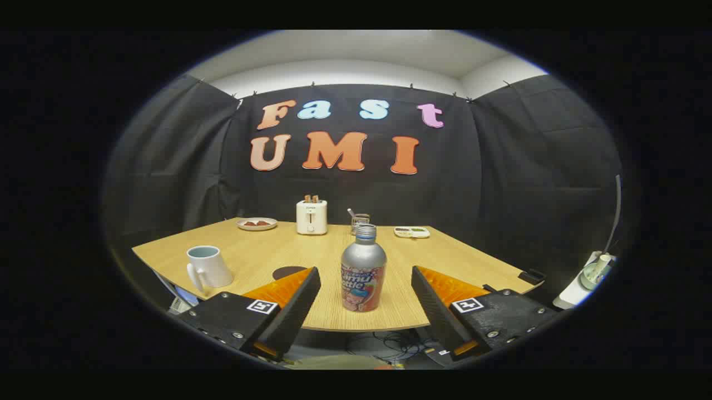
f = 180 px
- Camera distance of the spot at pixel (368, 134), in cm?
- Roughly 90.5 cm
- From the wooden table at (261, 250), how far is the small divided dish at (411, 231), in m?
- Roughly 0.585 m
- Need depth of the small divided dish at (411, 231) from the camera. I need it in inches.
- Roughly 28.8 in
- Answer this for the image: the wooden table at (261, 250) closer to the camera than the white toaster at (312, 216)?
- Yes
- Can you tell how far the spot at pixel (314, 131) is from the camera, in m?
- Roughly 0.925 m
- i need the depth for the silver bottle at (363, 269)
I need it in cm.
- Roughly 23.0 cm
